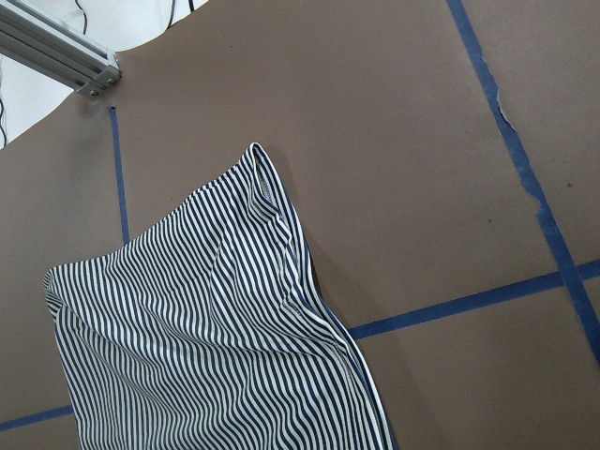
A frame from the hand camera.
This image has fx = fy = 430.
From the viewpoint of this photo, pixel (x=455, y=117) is 34 cm away.
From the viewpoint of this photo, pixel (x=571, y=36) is 31 cm away.
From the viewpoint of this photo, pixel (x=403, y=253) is 34 cm away.
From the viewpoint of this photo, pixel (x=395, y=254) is 34 cm away.
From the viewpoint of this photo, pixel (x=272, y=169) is 41 cm away.
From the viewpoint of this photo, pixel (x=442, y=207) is 33 cm away.
